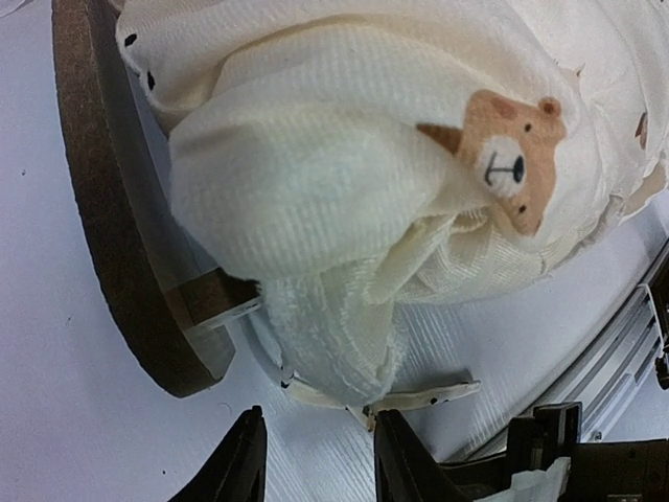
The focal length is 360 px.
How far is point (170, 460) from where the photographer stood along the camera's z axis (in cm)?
18.2

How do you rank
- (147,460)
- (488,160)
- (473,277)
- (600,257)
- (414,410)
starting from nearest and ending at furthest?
(488,160), (473,277), (147,460), (414,410), (600,257)

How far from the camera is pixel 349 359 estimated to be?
0.07 metres

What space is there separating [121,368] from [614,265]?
46.0cm

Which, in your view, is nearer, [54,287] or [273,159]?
[273,159]

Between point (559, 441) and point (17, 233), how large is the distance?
357mm

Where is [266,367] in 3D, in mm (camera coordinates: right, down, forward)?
(-36, 75, 209)

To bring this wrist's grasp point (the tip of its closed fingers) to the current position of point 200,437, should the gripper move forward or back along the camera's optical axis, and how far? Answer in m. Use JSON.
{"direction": "forward", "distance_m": 0.096}

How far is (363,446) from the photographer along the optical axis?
20.9 centimetres

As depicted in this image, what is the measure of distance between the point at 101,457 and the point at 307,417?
14.1 cm

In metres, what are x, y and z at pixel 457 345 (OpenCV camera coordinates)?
(0.096, 0.072, 0.238)

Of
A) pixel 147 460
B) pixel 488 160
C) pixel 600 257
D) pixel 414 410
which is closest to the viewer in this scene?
pixel 488 160

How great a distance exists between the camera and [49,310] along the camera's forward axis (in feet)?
0.61

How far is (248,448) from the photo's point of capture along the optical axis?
77 millimetres

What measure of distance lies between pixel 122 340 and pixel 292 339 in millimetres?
181

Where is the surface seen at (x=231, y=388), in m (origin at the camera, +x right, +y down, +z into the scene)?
(-0.057, 0.087, 0.201)

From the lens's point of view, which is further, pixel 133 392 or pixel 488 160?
pixel 133 392

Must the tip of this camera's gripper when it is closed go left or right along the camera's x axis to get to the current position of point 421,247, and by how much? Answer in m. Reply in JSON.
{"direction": "right", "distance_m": 0.018}

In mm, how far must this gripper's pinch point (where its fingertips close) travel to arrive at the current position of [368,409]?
134

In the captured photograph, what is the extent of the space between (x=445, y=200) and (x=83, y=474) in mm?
263

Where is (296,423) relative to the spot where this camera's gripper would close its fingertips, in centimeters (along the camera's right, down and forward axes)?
(-1.7, 5.8, 11.1)

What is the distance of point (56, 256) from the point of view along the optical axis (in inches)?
7.61

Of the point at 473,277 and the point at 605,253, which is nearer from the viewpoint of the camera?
the point at 473,277

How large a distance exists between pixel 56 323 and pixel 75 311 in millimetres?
18

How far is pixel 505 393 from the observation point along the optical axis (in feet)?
0.78

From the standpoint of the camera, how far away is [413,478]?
0.201ft

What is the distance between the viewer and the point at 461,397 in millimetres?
230
